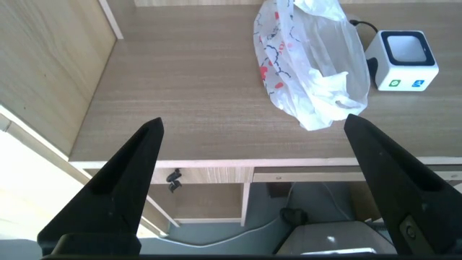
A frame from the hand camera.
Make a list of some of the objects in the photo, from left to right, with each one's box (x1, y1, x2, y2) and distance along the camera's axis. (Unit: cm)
- white plastic bag: [253, 0, 370, 131], 56.1 cm
- white payment scanner box: [365, 30, 439, 91], 45.4 cm

